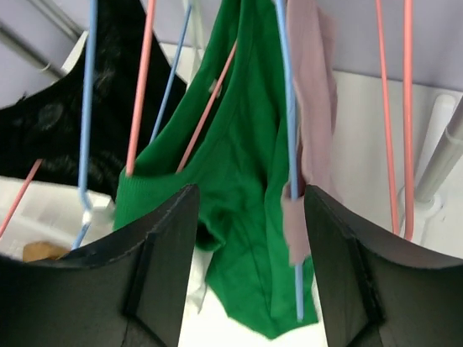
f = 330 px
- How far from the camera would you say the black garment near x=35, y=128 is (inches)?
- About 11.9 inches.
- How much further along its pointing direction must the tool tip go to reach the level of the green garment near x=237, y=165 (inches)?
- Close to 5.5 inches.
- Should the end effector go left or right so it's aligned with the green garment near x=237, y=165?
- For the green garment near x=237, y=165, it's left.
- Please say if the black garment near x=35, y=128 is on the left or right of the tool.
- The black garment near x=35, y=128? left.
